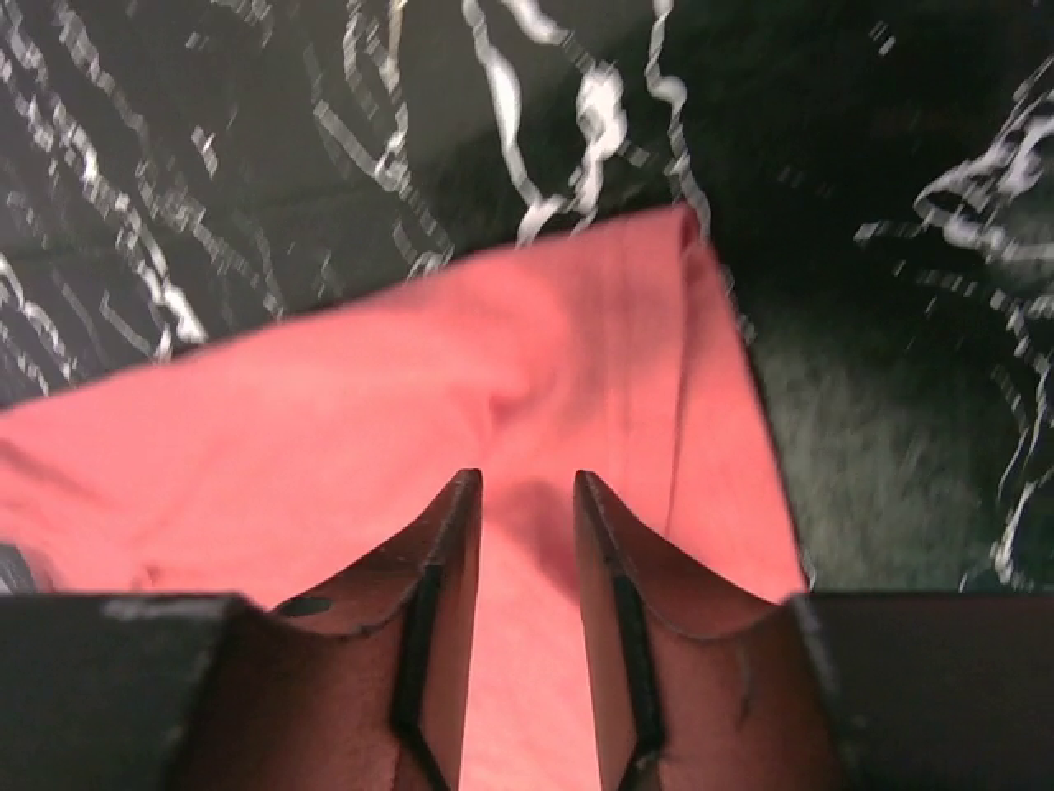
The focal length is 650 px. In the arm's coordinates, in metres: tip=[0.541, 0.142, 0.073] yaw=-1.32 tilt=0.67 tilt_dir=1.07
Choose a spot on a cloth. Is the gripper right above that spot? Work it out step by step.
Cloth: pixel (247, 465)
Spot straight below the gripper: (612, 407)
Error right in the picture ~ -0.188 m
Error up in the picture ~ -0.076 m
Picture right, in the arm's axes = (cos(yaw), sin(yaw)) = (cos(-1.32), sin(-1.32)) = (0.248, -0.969)
Picture up, in the arm's axes = (-sin(yaw), cos(yaw)) = (0.969, 0.248)
Move = error right * picture right + error up * picture up = -0.188 * (0.248, -0.969) + (-0.076) * (0.969, 0.248) = (-0.120, 0.163) m
Goal = tip + move = (0.541, 0.142) + (-0.120, 0.163) = (0.421, 0.305) m
Distance to move = sqrt((-0.120)**2 + 0.163**2) = 0.202 m
Lined up (within 0.02 m)? 0.202 >= 0.02, so no
